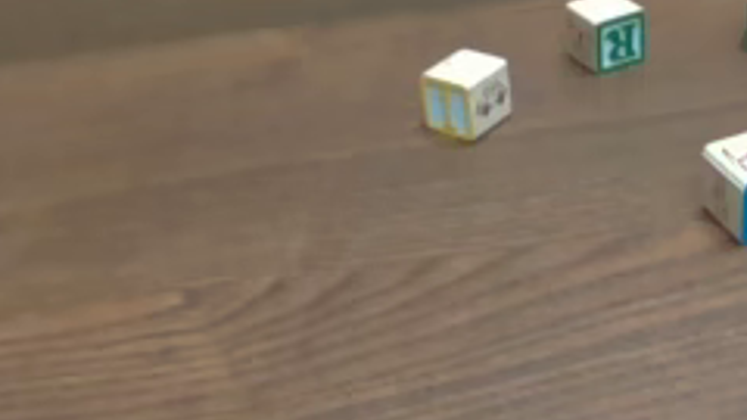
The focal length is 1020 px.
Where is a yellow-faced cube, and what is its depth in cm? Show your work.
Pixel: (468, 91)
Endpoints: (465, 51), (465, 138)
Size in pixels = 138 - 51 = 87 px
Real size ~ 4.1 cm
Distance = focal length * real size / size in pixels = 1020 * 4.1 / 87 = 48.1 cm
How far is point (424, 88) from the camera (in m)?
0.475
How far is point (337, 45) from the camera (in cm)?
59.0
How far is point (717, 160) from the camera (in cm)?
39.0
